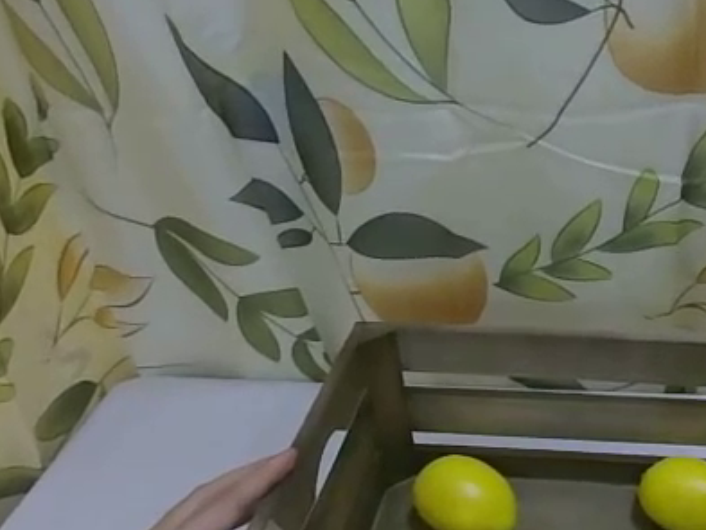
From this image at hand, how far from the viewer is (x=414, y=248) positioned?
647 mm

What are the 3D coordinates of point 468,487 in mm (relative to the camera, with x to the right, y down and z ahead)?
(74, 162, 558)

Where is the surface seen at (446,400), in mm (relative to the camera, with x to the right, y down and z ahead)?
(64, 103, 592)

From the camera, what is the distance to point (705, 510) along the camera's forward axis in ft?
1.664

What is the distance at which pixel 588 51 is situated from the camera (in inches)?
20.55

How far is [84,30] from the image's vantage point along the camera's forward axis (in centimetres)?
59.7

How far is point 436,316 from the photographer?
68.2 cm

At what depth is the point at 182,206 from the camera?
66.9cm

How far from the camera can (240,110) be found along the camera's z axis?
2.106ft

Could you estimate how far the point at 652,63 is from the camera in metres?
0.522

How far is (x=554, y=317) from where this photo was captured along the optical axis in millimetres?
652

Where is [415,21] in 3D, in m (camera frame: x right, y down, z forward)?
(0.040, -0.165, 0.541)
